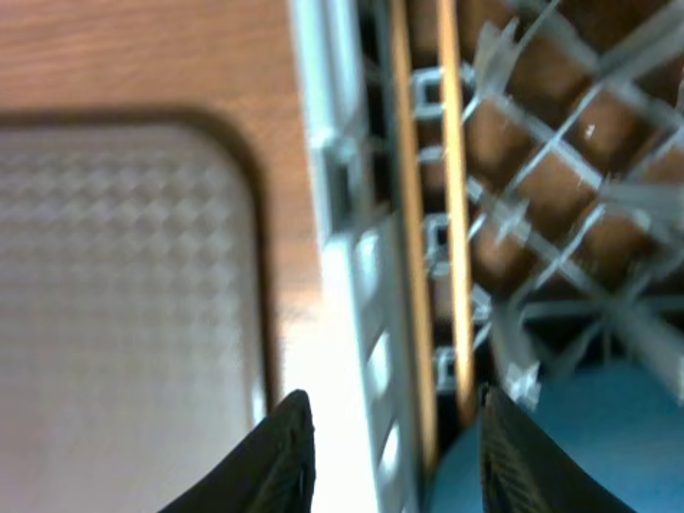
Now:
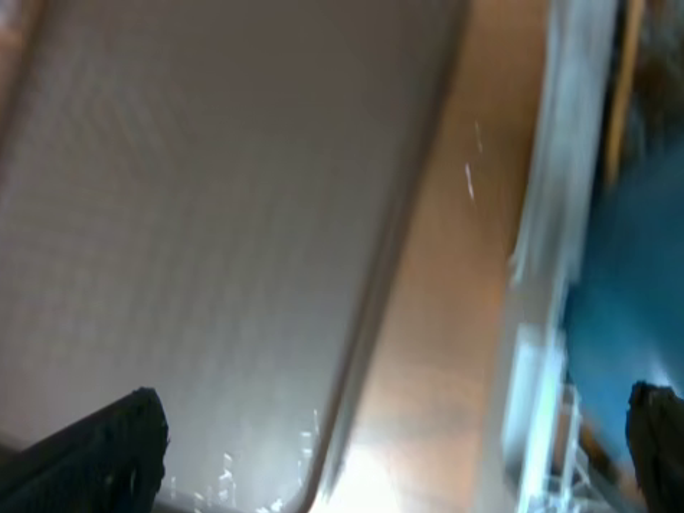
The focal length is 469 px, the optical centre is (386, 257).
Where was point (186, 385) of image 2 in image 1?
out of view
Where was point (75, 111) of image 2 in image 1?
out of view
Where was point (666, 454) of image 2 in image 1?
on the gripper
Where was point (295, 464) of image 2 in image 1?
out of view
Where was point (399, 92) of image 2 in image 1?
[222, 305]
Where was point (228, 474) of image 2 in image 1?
out of view
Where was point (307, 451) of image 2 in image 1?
out of view
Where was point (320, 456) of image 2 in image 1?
out of view
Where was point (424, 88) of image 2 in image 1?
[247, 294]
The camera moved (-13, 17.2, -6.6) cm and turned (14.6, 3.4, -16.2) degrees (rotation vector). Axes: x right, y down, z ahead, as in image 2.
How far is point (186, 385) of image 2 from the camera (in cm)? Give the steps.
In image 1: out of view, so can't triangulate
Depth by eye ~ 30.2 cm
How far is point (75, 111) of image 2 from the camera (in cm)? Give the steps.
In image 1: out of view, so can't triangulate
Depth by eye ~ 33.5 cm
